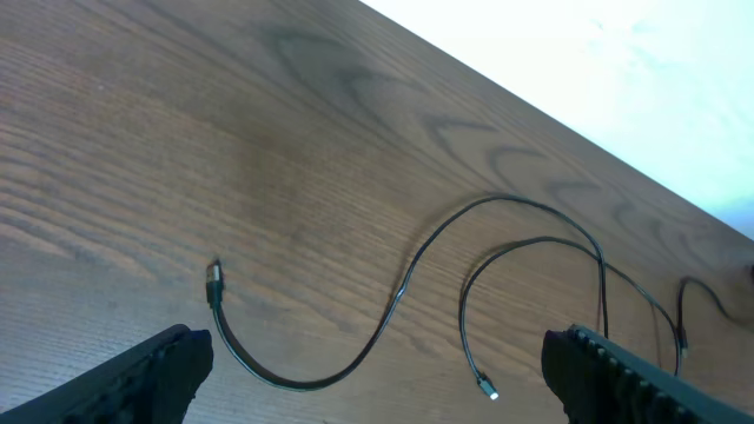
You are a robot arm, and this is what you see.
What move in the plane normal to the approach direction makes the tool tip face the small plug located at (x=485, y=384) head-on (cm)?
Right 11.7 centimeters, then down 28.2 centimeters.
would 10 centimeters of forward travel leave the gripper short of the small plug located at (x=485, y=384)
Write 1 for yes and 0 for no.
1
